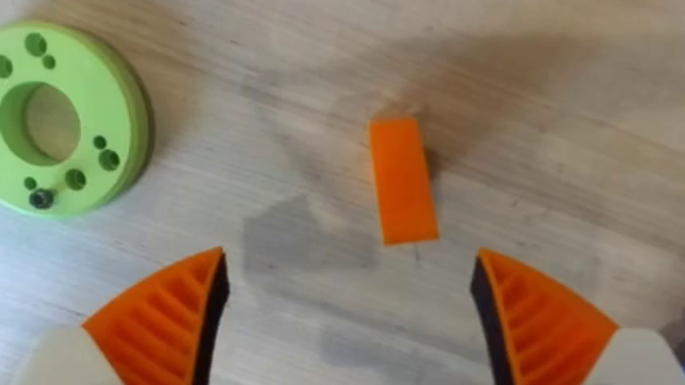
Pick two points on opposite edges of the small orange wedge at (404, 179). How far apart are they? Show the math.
Real size ≈ 2.1 cm
Edge pixels: (375, 183), (430, 176)
Size in pixels = √((430 - 375)² + (183 - 176)²) = 55 px
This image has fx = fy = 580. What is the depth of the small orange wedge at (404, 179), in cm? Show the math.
Distance = focal length · real size / size in pixels = 580 · 2.1 / 55 = 22.1 cm
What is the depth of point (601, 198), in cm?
27.8
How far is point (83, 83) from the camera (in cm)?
26.0
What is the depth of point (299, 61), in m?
0.270
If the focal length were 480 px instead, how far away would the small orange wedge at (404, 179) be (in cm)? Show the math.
Distance = focal length · real size / size in pixels = 480 · 2.1 / 55 = 18.3 cm
